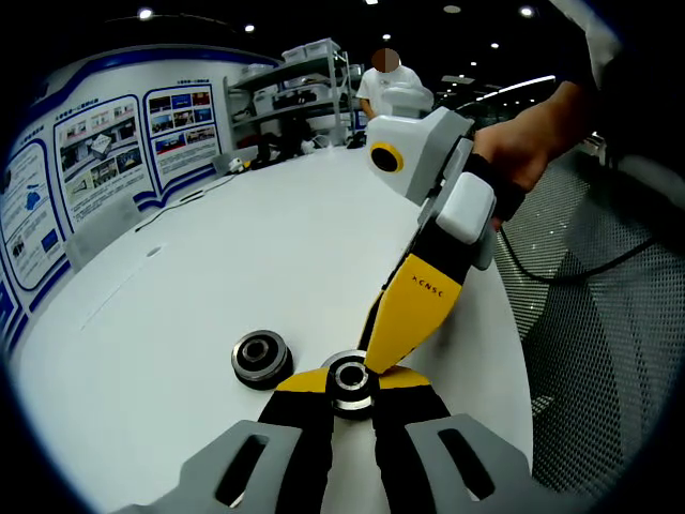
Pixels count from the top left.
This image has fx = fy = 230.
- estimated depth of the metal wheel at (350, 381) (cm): 12
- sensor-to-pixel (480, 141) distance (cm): 12
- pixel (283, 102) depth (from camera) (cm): 193
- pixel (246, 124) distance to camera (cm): 230
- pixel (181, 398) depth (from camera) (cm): 12
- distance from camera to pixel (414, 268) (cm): 9
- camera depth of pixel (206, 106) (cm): 167
